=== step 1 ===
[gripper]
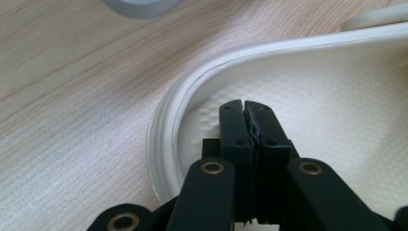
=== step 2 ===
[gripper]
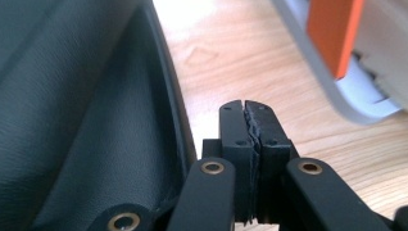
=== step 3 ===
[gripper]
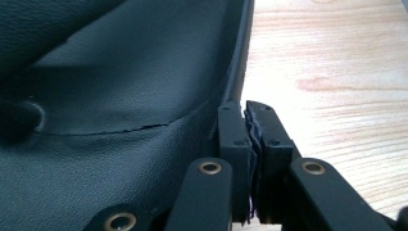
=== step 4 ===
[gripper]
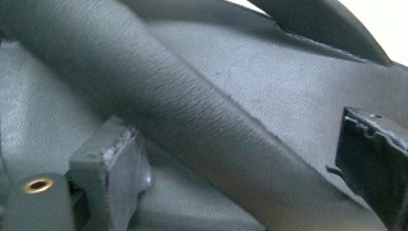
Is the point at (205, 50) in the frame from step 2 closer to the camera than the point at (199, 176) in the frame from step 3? No.
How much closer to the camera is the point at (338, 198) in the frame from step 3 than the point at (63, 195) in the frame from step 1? 62 mm.
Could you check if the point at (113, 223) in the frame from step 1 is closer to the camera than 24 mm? No.
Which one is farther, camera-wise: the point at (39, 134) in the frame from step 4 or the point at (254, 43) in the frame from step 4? The point at (254, 43) in the frame from step 4.
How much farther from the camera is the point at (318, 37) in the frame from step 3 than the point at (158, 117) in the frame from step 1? 30 mm.
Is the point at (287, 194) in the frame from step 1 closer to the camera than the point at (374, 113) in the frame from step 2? Yes.
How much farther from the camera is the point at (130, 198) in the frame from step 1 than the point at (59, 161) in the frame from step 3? 30 mm.
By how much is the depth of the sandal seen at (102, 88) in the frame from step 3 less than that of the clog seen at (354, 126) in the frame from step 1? 47 mm.
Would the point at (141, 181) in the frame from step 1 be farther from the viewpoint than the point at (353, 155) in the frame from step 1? No.
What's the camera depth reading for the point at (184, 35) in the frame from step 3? 133 mm.
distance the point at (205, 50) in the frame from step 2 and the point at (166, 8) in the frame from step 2 38 mm.
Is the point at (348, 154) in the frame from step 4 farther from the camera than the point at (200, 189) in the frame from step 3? Yes.
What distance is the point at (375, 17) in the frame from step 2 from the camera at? 153 mm.
